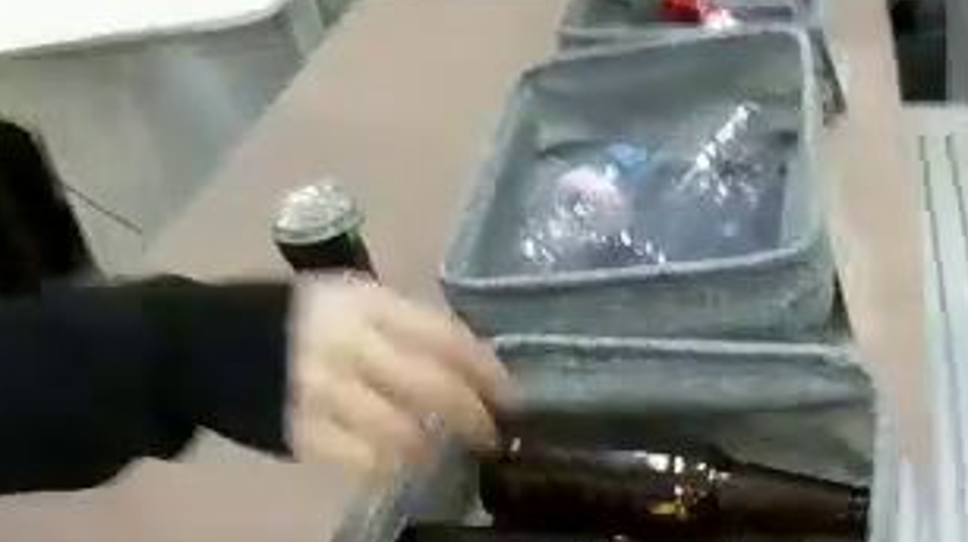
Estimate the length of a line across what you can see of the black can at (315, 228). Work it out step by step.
Actual size ≈ 5.1 cm
Opposite edges: (272, 228), (361, 228)
Size in pixels = 361 - 272 = 89 px
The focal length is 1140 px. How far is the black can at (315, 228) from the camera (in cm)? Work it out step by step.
Distance from the camera = focal length · actual size / size in pixels = 1140 · 5.1 / 89 = 65.3 cm
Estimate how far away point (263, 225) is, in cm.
93.0
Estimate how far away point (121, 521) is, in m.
0.674
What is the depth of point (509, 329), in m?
0.633
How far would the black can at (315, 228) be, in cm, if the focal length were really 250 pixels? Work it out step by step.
Distance from the camera = focal length · actual size / size in pixels = 250 · 5.1 / 89 = 14.3 cm
